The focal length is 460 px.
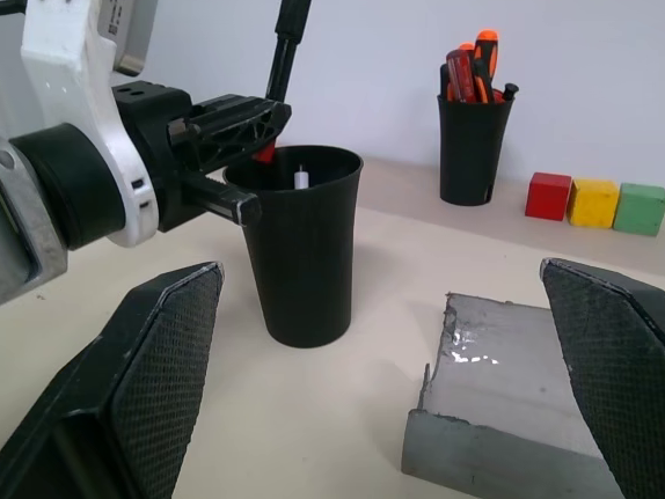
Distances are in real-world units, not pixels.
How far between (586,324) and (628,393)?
0.016m

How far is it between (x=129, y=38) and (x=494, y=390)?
0.247 m

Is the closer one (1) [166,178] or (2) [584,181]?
(1) [166,178]

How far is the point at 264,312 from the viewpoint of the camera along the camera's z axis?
0.982 ft

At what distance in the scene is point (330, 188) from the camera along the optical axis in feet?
0.770

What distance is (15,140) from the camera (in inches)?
6.28

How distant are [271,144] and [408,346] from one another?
0.499 feet

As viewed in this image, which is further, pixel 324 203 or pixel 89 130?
pixel 324 203

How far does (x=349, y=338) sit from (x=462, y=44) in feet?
1.246

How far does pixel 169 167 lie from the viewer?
18.7 cm

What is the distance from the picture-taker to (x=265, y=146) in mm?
242

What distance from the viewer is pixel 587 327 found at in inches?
3.32

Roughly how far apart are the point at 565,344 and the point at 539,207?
42.4 cm

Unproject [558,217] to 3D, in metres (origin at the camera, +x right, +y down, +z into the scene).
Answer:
(0.234, -0.033, 0.471)

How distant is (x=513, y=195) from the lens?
21.32 inches

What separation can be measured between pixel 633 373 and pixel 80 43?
0.178 metres

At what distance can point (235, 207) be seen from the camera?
175 millimetres

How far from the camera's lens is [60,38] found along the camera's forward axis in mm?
155

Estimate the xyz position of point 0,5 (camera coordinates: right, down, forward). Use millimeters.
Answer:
(-137, -101, 188)

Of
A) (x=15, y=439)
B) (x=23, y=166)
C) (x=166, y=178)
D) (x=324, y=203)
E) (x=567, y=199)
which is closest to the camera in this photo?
(x=15, y=439)

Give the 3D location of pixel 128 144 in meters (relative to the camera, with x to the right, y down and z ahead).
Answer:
(-0.077, -0.040, 0.172)

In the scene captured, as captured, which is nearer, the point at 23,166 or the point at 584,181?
the point at 23,166

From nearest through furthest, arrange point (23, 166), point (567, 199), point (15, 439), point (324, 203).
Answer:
point (15, 439)
point (23, 166)
point (324, 203)
point (567, 199)
